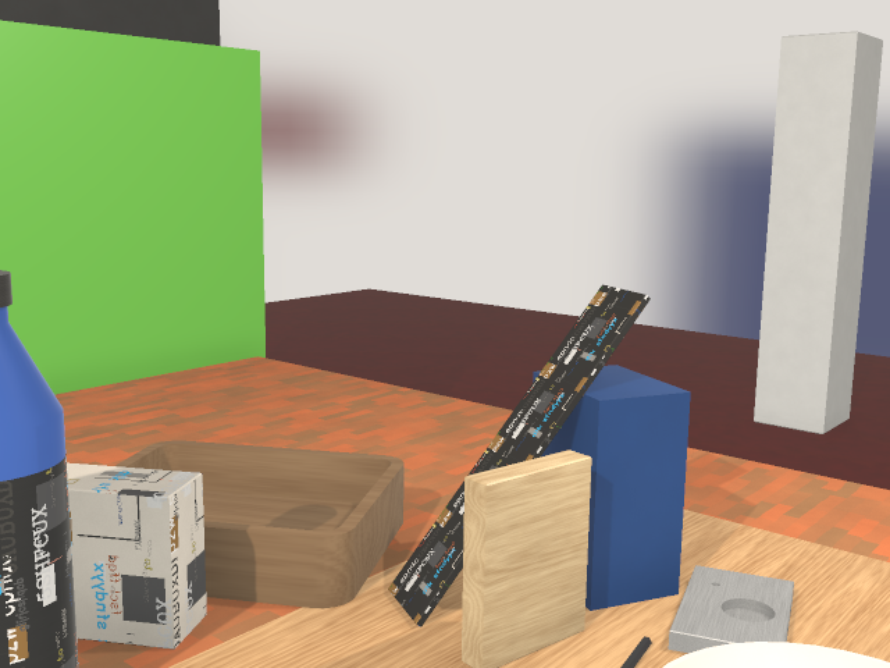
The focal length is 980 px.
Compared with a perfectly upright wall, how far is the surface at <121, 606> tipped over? About 0 degrees
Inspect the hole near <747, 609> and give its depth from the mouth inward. About 0.006 m
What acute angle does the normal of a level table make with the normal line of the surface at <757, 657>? About 59 degrees
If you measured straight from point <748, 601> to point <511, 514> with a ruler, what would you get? About 0.163 m
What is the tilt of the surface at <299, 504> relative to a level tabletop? About 2 degrees
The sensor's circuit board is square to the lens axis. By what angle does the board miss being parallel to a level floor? About 80 degrees
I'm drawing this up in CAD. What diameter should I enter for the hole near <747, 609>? About 0.028 m
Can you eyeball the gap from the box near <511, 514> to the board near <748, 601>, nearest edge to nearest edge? About 0.045 m
